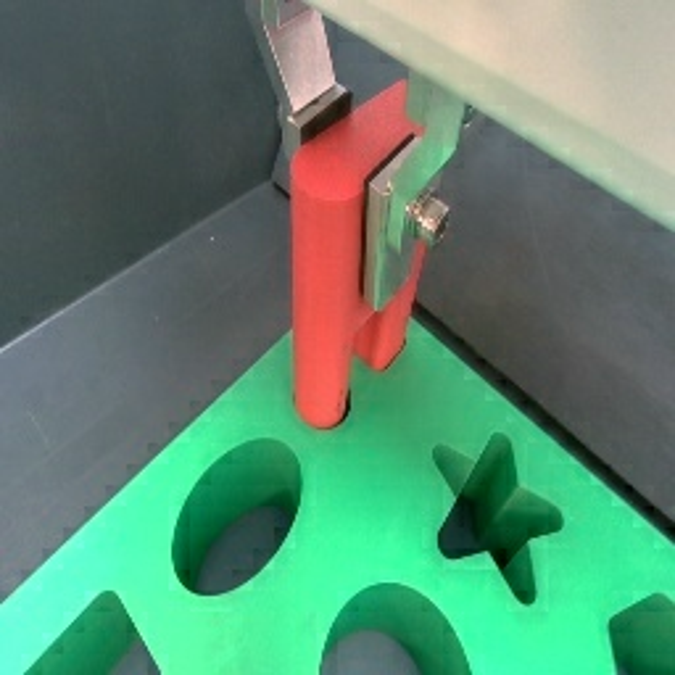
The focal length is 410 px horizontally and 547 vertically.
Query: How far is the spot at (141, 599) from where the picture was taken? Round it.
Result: The spot at (141, 599) sits about 0.14 metres away.
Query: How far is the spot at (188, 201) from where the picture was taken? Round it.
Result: The spot at (188, 201) sits about 0.32 metres away.
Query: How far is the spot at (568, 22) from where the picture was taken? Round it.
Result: The spot at (568, 22) sits about 0.06 metres away.
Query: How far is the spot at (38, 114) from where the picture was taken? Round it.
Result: The spot at (38, 114) sits about 0.23 metres away.
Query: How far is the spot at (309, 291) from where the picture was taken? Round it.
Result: The spot at (309, 291) sits about 0.13 metres away.
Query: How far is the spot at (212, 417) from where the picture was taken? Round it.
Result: The spot at (212, 417) sits about 0.18 metres away.
